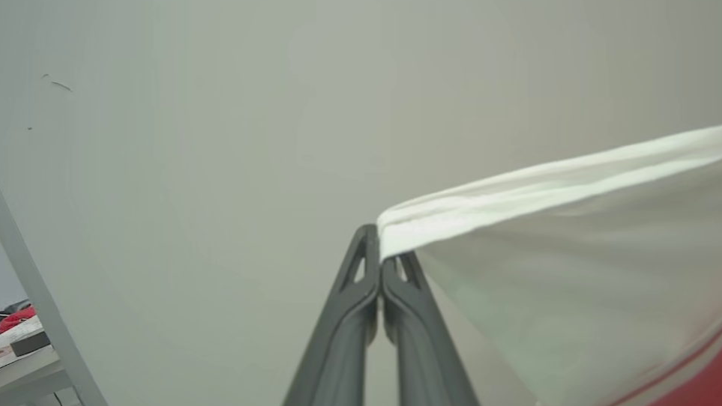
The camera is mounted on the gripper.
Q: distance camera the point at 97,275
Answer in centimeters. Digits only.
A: 35.9
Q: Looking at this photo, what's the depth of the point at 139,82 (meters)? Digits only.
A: 0.340
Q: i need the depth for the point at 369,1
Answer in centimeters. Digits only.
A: 36.3
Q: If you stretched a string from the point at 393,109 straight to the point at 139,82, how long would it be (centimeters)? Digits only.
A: 24.4
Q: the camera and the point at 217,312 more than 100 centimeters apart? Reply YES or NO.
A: NO
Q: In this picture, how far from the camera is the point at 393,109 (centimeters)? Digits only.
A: 38.1
